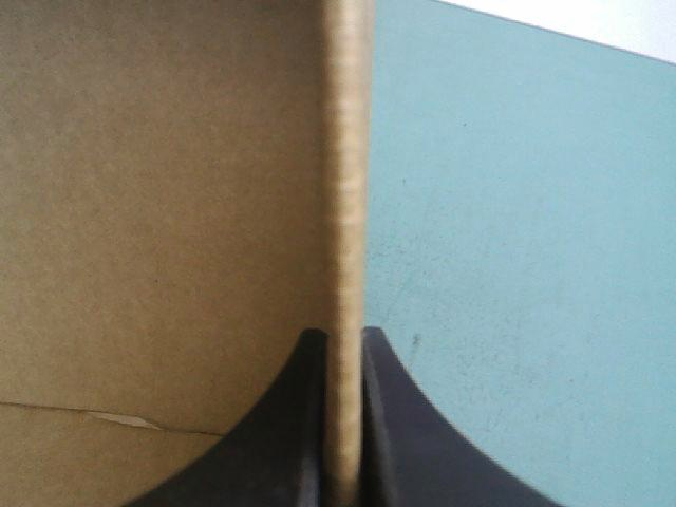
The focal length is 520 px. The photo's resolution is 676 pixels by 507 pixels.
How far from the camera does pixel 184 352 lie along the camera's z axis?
0.19 metres

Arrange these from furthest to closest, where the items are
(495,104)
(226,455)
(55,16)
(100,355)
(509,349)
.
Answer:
1. (495,104)
2. (509,349)
3. (100,355)
4. (55,16)
5. (226,455)

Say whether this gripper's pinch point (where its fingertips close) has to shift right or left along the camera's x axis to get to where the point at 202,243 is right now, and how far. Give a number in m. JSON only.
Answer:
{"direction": "left", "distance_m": 0.047}

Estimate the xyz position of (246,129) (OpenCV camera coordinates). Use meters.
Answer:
(-0.029, -0.032, 0.170)

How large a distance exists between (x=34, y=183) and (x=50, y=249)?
0.02 metres

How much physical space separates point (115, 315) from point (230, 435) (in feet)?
0.42

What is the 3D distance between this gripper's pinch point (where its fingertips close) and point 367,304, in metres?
0.33

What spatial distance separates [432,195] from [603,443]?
0.24 metres

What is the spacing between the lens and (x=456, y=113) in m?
0.51

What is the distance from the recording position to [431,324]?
44.2 cm

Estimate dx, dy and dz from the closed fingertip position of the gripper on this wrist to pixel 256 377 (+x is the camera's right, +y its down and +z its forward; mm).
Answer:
(-31, 22, 68)

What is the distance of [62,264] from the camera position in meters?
0.18

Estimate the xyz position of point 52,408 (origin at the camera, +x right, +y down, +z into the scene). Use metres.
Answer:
(-0.108, 0.068, 0.201)

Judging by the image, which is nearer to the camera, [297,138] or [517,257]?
[297,138]

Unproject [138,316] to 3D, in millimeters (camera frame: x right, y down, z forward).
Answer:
(-71, 31, 188)

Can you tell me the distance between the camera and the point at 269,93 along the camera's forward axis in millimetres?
167

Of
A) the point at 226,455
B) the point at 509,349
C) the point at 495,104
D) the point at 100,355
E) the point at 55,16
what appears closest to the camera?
the point at 226,455

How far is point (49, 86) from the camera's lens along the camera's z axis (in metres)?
0.17

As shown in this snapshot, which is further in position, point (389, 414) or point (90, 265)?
point (90, 265)

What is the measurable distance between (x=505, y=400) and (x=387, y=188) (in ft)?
0.68

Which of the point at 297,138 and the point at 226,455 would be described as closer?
the point at 226,455

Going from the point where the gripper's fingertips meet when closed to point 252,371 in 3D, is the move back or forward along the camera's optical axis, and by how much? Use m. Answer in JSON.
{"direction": "forward", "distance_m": 0.067}

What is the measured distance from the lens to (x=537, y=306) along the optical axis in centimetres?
45.5

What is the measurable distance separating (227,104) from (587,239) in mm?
412

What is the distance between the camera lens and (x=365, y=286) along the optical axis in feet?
1.48

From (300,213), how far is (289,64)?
0.156ft

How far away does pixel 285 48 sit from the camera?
0.16 m
